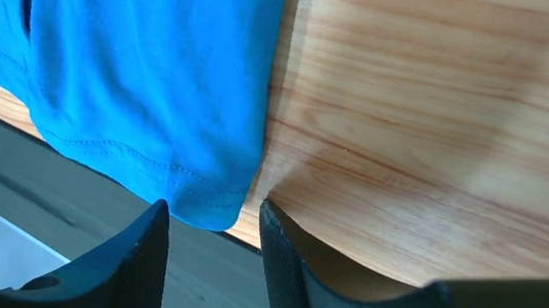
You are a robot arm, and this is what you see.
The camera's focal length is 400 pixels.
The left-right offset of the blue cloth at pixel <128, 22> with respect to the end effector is 3 cm to the left.
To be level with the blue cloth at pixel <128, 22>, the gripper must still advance 3 cm.
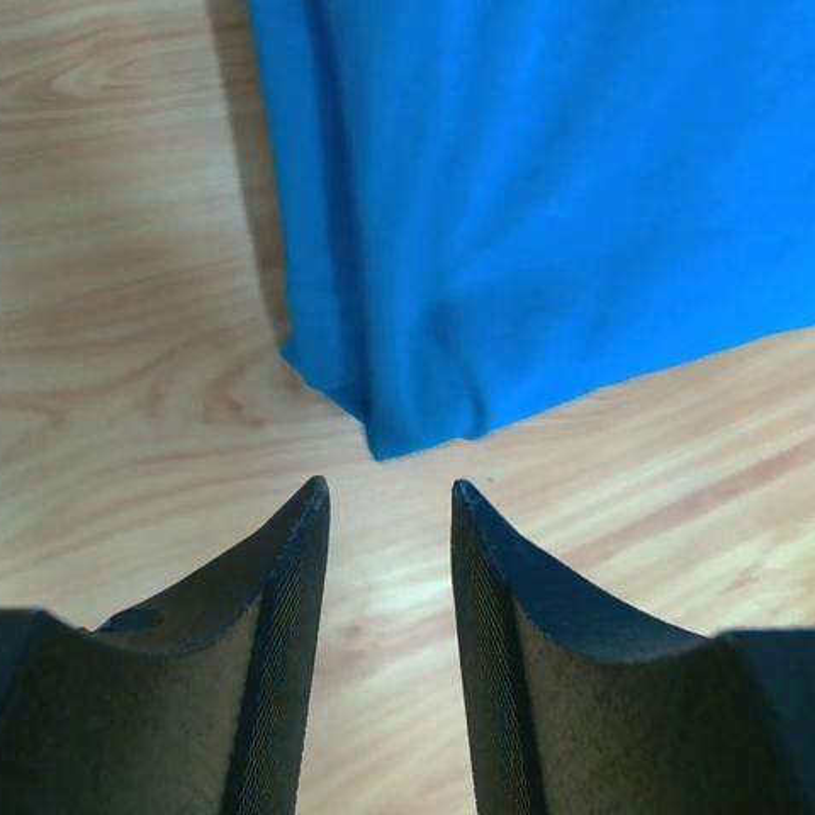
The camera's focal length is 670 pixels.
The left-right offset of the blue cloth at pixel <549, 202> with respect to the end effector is 3 cm to the right.
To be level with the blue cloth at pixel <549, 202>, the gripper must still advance 4 cm.
